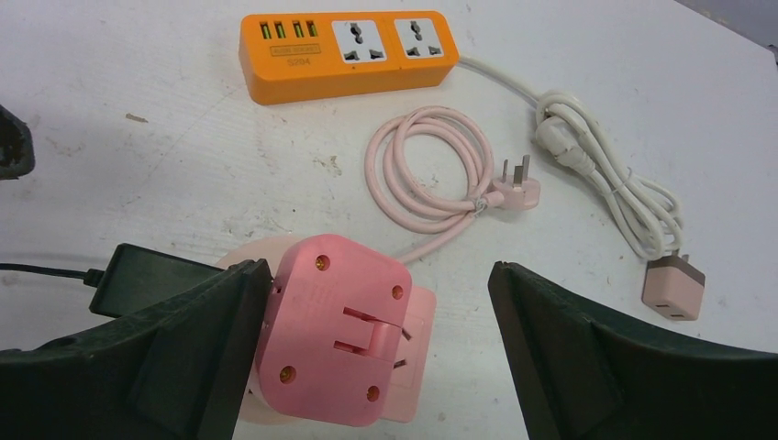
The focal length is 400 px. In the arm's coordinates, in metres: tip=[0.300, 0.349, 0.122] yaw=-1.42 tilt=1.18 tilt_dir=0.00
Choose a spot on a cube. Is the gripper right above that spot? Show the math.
Cube: at (330, 344)
Going straight down, the gripper lands at: (372, 270)
Gap right in the image ≈ -0.015 m
Gap up in the image ≈ -0.027 m
Image right, in the arm's axes = (cos(yaw), sin(yaw)) = (cos(-1.42), sin(-1.42)) = (0.150, -0.989)
Image up, in the arm's axes = (-sin(yaw), cos(yaw)) = (0.989, 0.150)
Move = gap right × image right + gap up × image up = -0.015 × (0.150, -0.989) + (-0.027) × (0.989, 0.150) = (-0.029, 0.011) m
Goal = tip + move = (0.300, 0.349) + (-0.029, 0.011) = (0.271, 0.360) m
Length of the move = √((-0.029)² + 0.011²) = 0.031 m
Lined up (within 0.02 m)? 0.031 ≥ 0.02, so no
